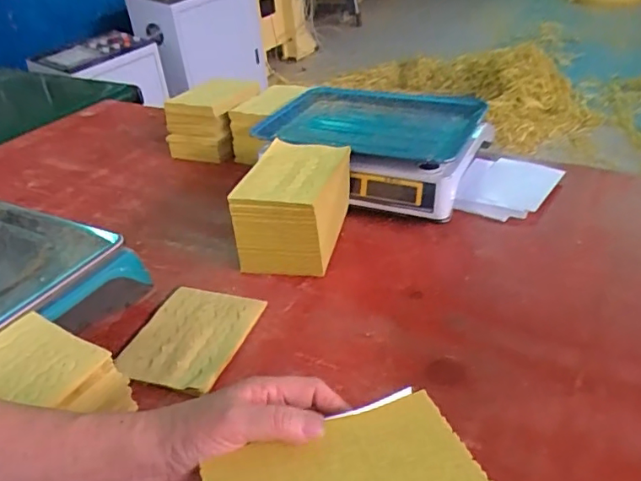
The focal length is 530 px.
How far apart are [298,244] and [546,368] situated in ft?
1.027

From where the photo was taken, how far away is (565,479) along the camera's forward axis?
43.4 centimetres

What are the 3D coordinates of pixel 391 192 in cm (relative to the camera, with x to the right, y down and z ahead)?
(10.4, -7.0, 77.5)

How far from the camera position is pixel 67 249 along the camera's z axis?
595 millimetres

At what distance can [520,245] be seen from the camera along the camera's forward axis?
2.358 feet

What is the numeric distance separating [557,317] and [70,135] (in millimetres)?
1050

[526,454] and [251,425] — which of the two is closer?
[251,425]

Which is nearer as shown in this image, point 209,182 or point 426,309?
point 426,309

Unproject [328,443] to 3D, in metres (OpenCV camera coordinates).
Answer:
(0.005, 0.134, 0.351)

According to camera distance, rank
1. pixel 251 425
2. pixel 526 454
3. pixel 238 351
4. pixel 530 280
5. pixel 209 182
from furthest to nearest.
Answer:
pixel 209 182 → pixel 530 280 → pixel 238 351 → pixel 526 454 → pixel 251 425

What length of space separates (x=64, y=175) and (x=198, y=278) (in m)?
0.452

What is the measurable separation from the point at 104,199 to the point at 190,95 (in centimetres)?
26.2

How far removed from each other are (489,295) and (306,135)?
401 mm

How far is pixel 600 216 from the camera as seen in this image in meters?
0.773

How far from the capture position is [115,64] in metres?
2.100

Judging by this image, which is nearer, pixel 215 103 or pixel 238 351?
pixel 238 351

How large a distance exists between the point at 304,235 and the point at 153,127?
62.8cm

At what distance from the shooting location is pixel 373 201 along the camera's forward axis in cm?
78.7

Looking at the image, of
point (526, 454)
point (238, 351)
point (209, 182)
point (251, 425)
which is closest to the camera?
point (251, 425)

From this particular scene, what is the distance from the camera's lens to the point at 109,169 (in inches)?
39.85

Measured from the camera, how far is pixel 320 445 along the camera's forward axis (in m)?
0.350

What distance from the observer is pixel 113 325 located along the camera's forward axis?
24.84 inches

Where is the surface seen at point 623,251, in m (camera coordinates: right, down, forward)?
(0.398, 0.015, 0.696)
